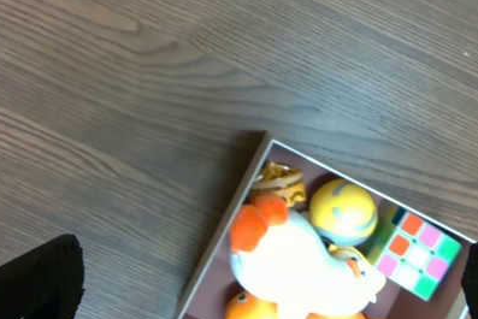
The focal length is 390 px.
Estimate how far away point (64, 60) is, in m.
0.359
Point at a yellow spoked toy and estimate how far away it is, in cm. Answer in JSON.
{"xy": [342, 206], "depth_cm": 32.1}
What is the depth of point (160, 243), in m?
0.368
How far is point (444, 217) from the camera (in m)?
0.386
